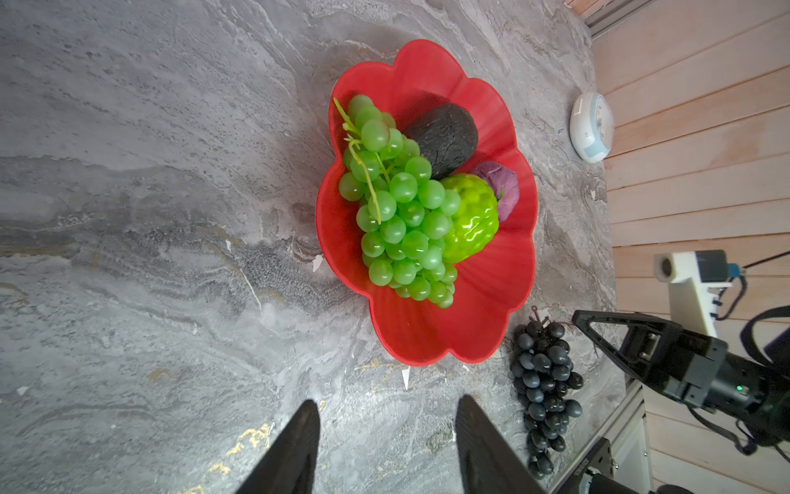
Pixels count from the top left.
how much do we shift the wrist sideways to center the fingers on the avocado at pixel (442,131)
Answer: From here, 4.4 cm right.
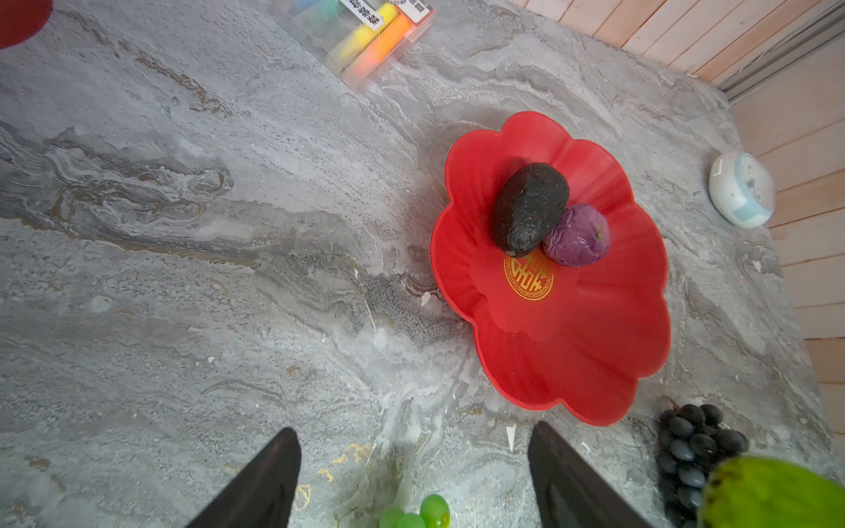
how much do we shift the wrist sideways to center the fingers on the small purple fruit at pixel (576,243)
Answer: From here, 14.3 cm right.
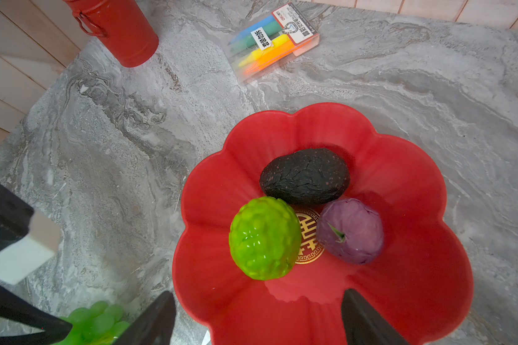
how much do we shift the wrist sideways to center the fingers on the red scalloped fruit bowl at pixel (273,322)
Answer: From here, 1.3 cm right.
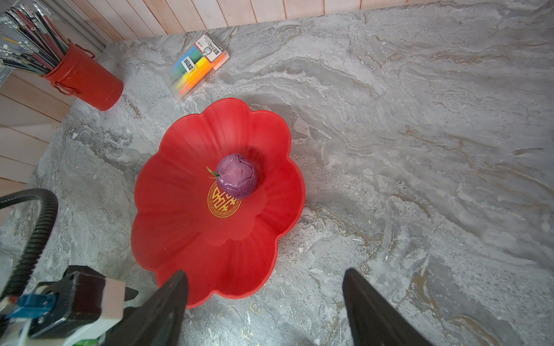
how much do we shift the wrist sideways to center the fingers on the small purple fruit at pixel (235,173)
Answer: From here, 4.1 cm left.
